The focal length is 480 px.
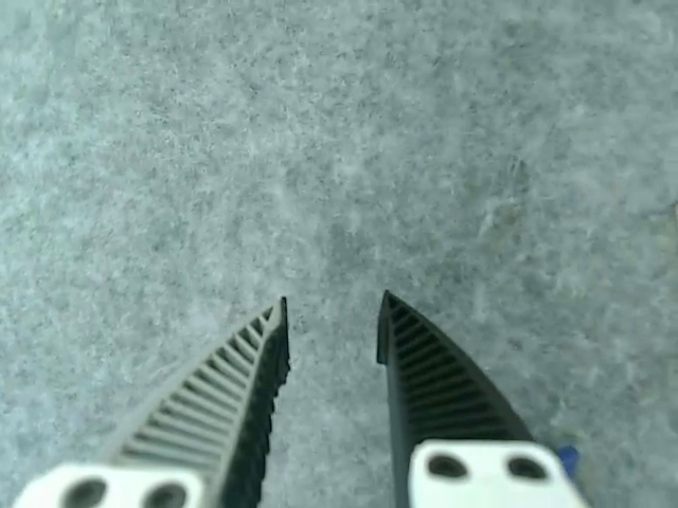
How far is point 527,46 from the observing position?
171 mm

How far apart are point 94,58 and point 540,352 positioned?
18.4 cm

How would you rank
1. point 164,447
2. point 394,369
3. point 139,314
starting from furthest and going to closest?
1. point 139,314
2. point 394,369
3. point 164,447

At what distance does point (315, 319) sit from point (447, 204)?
0.197 ft

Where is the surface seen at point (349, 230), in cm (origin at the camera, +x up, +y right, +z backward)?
(0.7, 0.7, -16.5)

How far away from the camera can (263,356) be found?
0.106 m

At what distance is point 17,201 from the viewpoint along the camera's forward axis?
0.545 ft

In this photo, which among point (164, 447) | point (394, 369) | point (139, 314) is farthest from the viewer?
point (139, 314)

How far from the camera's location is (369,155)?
0.168 metres

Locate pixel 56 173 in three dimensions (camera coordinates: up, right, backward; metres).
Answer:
(0.026, -0.094, -0.167)

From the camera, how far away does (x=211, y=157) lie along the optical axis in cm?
16.8

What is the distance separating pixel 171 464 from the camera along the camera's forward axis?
0.253 feet

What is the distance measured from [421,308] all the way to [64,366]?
0.397 feet

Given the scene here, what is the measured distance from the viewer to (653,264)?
164 millimetres

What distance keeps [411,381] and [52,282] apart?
0.129m

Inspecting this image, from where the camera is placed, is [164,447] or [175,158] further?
[175,158]

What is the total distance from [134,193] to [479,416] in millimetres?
132

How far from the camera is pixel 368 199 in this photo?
16.6 cm

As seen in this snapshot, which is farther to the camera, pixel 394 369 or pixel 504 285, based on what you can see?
pixel 504 285

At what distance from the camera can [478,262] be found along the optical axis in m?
0.164

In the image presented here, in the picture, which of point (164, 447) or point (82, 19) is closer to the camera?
point (164, 447)

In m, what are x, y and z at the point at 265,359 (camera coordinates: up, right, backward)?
(-0.024, -0.014, -0.106)

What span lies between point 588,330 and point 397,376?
95mm
